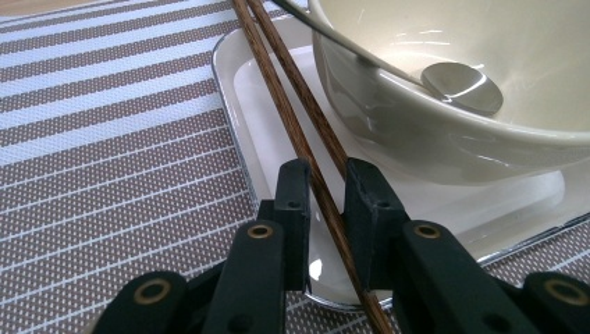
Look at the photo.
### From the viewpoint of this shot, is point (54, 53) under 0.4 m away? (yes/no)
Yes.

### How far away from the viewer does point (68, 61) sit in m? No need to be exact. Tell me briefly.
Depth: 0.17 m.

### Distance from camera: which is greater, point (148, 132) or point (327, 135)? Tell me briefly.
Looks like point (148, 132).

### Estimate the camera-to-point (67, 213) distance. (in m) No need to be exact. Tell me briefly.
Estimated at 0.13 m.

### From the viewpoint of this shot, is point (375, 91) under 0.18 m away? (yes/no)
Yes.

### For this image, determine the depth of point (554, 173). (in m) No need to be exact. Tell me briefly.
0.14 m.

